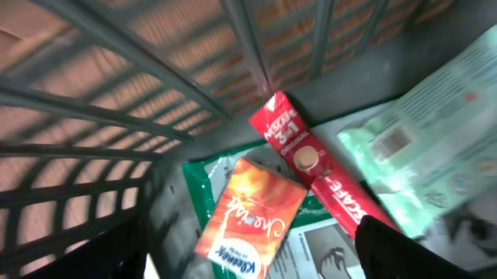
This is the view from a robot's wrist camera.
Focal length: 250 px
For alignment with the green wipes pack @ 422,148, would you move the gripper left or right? Right.
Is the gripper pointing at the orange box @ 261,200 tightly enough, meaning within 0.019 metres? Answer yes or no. No.
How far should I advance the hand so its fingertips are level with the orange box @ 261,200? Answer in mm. 62 millimetres.
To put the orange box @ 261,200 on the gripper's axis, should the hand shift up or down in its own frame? Down.
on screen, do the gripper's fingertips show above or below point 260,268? Above.
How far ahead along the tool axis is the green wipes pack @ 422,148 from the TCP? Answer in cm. 7.8 centimetres.
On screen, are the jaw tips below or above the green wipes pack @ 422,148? Below.
